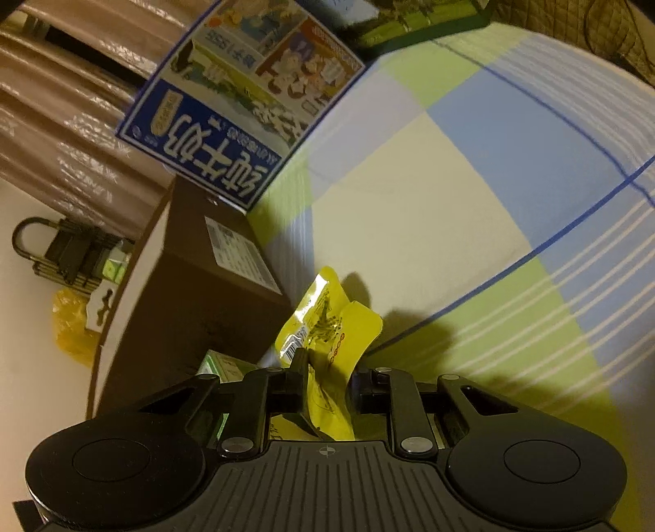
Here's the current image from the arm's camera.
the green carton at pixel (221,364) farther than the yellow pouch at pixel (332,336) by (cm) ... 6.3
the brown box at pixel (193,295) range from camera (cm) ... 20.0
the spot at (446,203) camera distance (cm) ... 18.4
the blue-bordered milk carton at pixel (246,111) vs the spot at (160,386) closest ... spot at (160,386)
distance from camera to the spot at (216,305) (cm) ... 21.3
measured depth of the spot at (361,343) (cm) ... 12.8
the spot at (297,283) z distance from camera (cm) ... 26.6
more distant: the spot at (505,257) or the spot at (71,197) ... spot at (71,197)
